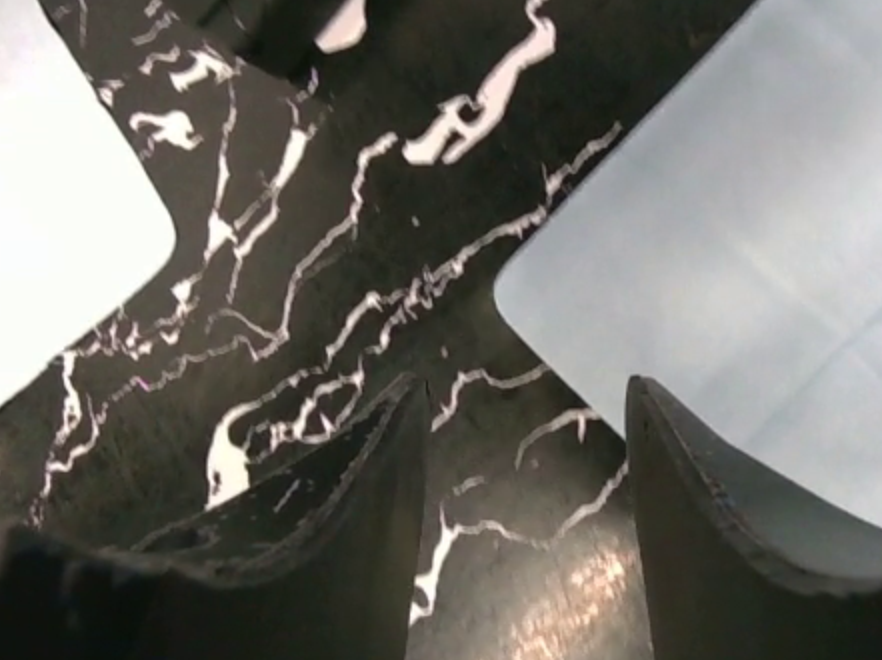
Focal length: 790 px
(1) In 3D, how far are the fingertips from the pale blue cloth at x=867, y=233? Use centimetres. No need to be exact.
Solution: The pale blue cloth at x=867, y=233 is 10 centimetres away.
